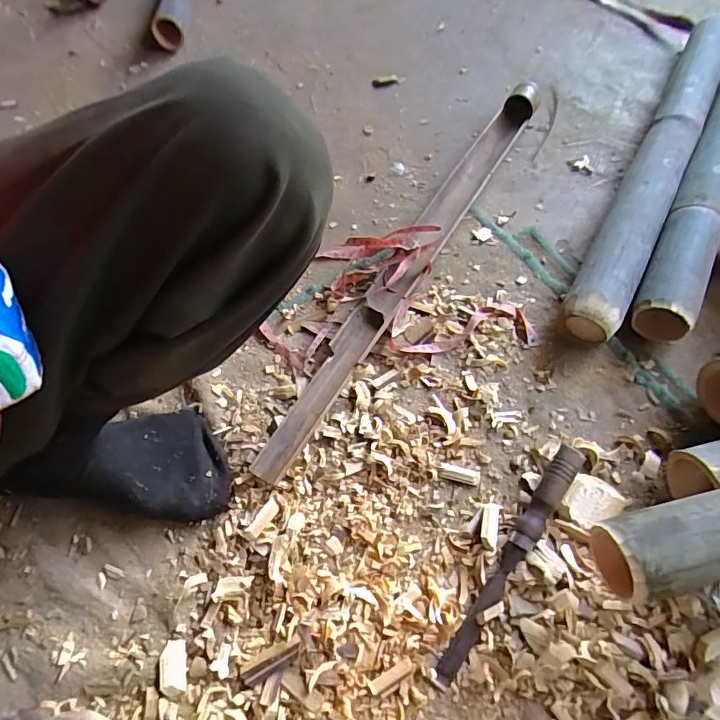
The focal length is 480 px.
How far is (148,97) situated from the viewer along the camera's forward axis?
21.9 cm

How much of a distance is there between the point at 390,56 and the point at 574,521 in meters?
0.79

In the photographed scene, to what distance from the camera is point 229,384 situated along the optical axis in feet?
1.83

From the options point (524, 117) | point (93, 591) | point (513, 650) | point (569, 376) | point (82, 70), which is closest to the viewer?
point (513, 650)

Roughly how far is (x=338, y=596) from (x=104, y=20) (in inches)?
43.75

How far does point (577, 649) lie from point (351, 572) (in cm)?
20.5

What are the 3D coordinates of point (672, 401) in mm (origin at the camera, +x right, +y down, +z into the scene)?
(335, 44, 511)

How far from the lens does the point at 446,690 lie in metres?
0.41

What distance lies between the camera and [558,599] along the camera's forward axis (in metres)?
0.43

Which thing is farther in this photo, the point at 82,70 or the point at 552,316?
the point at 82,70

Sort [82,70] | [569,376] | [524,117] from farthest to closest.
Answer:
[82,70]
[524,117]
[569,376]

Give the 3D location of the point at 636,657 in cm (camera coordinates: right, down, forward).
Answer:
(23.5, 25.2, 40.7)

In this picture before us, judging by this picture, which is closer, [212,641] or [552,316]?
[212,641]

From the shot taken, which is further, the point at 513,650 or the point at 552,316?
the point at 552,316

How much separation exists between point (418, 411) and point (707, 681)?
32.9 cm

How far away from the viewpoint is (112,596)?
461mm

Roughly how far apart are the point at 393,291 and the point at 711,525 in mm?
388

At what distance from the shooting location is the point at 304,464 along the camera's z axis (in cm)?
50.2

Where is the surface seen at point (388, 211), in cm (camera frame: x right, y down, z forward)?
(4.1, -21.1, 67.3)

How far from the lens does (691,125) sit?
622 millimetres

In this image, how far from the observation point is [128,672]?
0.43 m

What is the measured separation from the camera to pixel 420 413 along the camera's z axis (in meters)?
0.52

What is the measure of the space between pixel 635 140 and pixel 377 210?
15.38 inches
